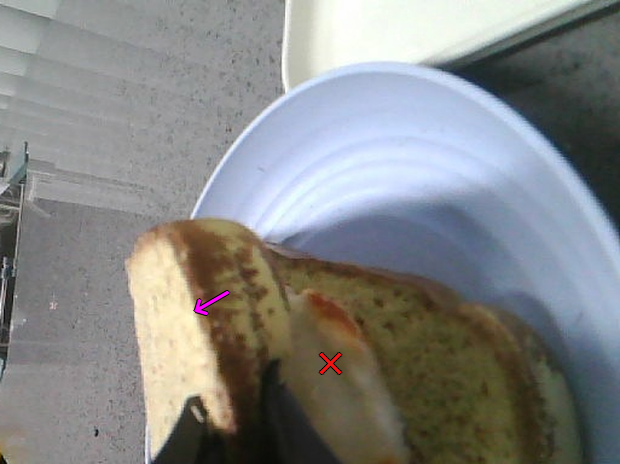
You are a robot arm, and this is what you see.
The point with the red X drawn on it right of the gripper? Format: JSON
{"value": true}
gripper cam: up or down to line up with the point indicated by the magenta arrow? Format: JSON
{"value": "up"}
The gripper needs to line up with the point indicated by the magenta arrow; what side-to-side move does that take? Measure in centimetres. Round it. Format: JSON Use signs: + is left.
{"left_cm": 1}
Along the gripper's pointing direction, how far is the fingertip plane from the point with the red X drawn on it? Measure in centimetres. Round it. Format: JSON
{"value_cm": 2}
